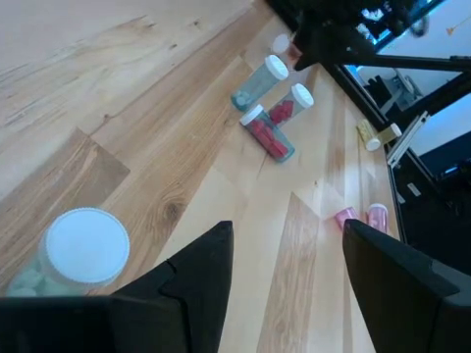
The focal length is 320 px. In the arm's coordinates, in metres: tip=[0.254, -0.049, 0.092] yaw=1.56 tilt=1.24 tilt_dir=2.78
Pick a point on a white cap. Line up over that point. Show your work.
White cap: pixel (277, 67)
Where the gripper would land: (136, 312)
Error right in the picture ≈ 0.046 m
Error up in the picture ≈ 0.229 m
Picture right, in the arm's axes = (cos(yaw), sin(yaw)) = (cos(1.56), sin(1.56)) = (0.011, 1.000)
Picture up, in the arm's axes = (-sin(yaw), cos(yaw)) = (-1.000, 0.011)
Move = error right × picture right + error up × picture up = 0.046 × (0.011, 1.000) + 0.229 × (-1.000, 0.011) = (-0.228, 0.049) m
Target = tip + move = (0.254, -0.049) + (-0.228, 0.049) = (0.026, 0.000) m
Length of the move = √((-0.228)² + 0.049²) = 0.233 m
Lined up to begin with (within 0.02 m)? 0.233 ≥ 0.02, so no
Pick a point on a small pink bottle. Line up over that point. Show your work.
Small pink bottle: pixel (377, 214)
Where the gripper would land: (136, 312)
Error right in the picture ≈ 0.286 m
Error up in the picture ≈ 0.199 m
Picture right, in the arm's axes = (cos(yaw), sin(yaw)) = (cos(1.56), sin(1.56)) = (0.011, 1.000)
Picture up, in the arm's axes = (-sin(yaw), cos(yaw)) = (-1.000, 0.011)
Move = error right × picture right + error up × picture up = 0.286 × (0.011, 1.000) + 0.199 × (-1.000, 0.011) = (-0.196, 0.288) m
Target = tip + move = (0.254, -0.049) + (-0.196, 0.288) = (0.058, 0.239) m
Length of the move = √((-0.196)² + 0.288²) = 0.348 m
Lined up to begin with (within 0.02 m)? 0.348 ≥ 0.02, so no
